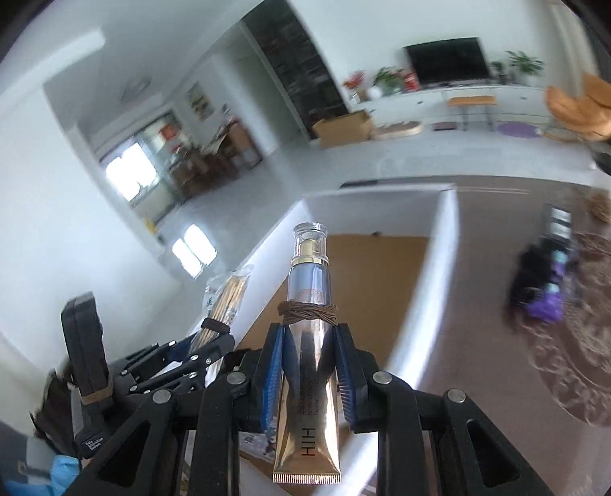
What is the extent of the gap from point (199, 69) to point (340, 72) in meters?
2.625

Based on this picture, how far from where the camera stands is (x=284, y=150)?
425.7 centimetres

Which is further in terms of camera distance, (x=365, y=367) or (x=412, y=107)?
(x=412, y=107)

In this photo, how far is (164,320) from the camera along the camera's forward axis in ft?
6.164

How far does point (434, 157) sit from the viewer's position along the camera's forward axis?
5.896ft

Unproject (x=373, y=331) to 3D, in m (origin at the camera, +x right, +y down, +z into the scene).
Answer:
(0.098, 0.118, 0.332)

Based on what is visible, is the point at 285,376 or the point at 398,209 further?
the point at 398,209

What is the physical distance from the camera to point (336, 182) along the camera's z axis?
2.194 metres

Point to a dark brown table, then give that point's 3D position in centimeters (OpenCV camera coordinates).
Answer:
(483, 321), at (23.8, 9.3, 25.7)

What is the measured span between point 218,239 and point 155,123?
11.609 feet

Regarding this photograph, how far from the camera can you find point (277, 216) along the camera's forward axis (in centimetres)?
228.0

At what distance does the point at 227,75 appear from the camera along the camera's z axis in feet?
10.800

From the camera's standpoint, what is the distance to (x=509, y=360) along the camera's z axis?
200mm

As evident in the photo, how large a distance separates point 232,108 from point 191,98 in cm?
110.5

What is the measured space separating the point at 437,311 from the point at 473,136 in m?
2.376

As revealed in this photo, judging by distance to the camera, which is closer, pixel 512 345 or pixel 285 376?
pixel 285 376

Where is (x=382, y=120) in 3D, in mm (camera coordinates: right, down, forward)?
(943, -1607, 2696)

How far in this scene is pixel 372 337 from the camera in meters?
0.324
